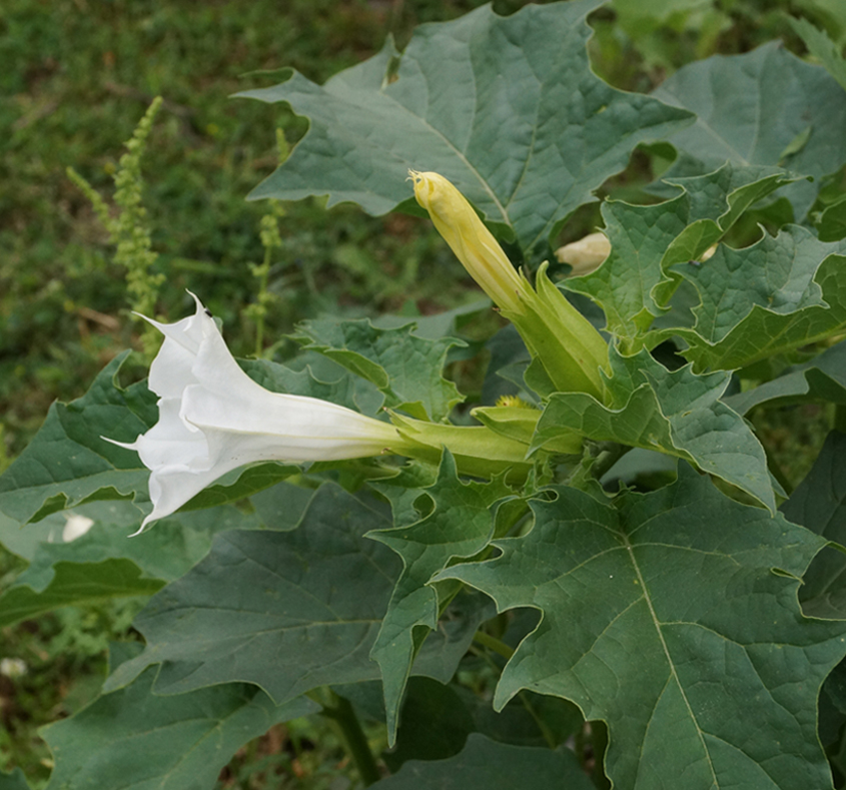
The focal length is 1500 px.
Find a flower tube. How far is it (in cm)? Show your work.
Location: (232, 419)
Opposite edges: (110, 441), (400, 441)
Size in pixels = 400 - 110 = 290 px
Physical size ≈ 5.8 cm
Distance from the camera = focal length · physical size / size in pixels = 1500 · 5.8 / 290 = 30.0 cm
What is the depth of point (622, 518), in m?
0.315
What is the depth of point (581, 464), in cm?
32.0
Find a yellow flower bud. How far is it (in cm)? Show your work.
Location: (517, 296)
Opposite edges: (412, 170), (603, 399)
Size in pixels = √((603 - 412)² + (399 - 170)²) = 298 px
Physical size ≈ 6.3 cm
Distance from the camera = focal length · physical size / size in pixels = 1500 · 6.3 / 298 = 31.7 cm
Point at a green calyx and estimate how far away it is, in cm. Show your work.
Location: (561, 338)
Opposite edges: (523, 275), (602, 402)
Size in pixels = √((602 - 523)² + (402 - 275)²) = 150 px
Physical size ≈ 3.2 cm
Distance from the camera = focal length · physical size / size in pixels = 1500 · 3.2 / 150 = 32.0 cm
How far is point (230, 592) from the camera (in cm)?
35.2
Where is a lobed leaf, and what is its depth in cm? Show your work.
Location: (282, 607)
Opposite edges: (108, 679), (472, 610)
Size in pixels = √((472 - 108)² + (679 - 610)²) = 370 px
Physical size ≈ 8.7 cm
Distance from the camera = focal length · physical size / size in pixels = 1500 · 8.7 / 370 = 35.3 cm
